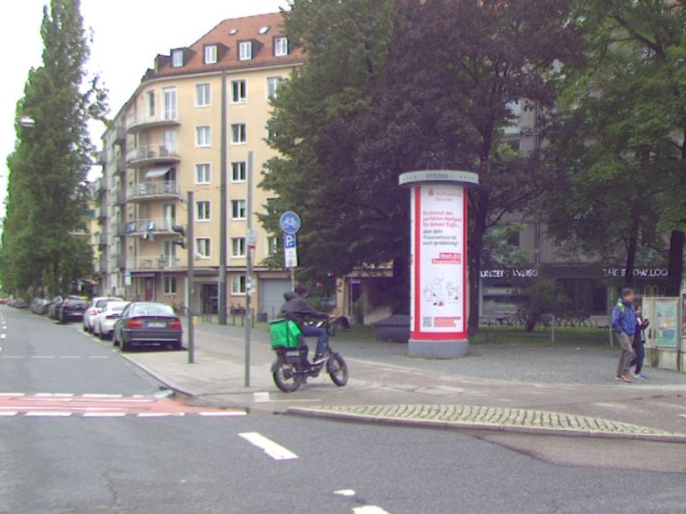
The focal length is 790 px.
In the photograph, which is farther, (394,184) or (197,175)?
(197,175)

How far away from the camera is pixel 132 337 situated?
75.1 feet

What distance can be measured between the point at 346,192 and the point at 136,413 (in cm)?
1703

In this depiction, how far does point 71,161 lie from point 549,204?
48.8m

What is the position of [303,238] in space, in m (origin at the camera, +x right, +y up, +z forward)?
(-1.22, 0.56, 25.49)

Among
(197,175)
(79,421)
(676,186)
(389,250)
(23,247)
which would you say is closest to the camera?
(79,421)

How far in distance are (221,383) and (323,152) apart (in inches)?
503

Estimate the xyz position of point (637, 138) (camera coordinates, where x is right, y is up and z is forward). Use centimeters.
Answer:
(772, 299, 2041)

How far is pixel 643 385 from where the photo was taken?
43.2 ft

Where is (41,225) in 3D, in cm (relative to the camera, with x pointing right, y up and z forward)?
(-2407, 234, 6624)

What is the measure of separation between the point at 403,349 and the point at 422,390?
317 inches

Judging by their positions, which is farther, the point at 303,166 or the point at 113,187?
the point at 113,187

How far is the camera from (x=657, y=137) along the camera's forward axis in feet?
66.4

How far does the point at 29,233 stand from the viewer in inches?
2585

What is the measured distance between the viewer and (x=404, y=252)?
82.9 feet

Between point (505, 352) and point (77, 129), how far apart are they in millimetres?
54739

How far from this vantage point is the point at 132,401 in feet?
39.1

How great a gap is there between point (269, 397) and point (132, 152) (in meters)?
53.8

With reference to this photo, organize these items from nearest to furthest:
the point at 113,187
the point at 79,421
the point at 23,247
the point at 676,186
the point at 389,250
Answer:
the point at 79,421, the point at 676,186, the point at 389,250, the point at 23,247, the point at 113,187

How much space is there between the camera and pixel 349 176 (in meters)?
24.4

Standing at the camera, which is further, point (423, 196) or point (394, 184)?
point (394, 184)

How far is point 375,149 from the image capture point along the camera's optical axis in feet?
72.6

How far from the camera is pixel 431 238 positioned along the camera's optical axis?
1865 centimetres
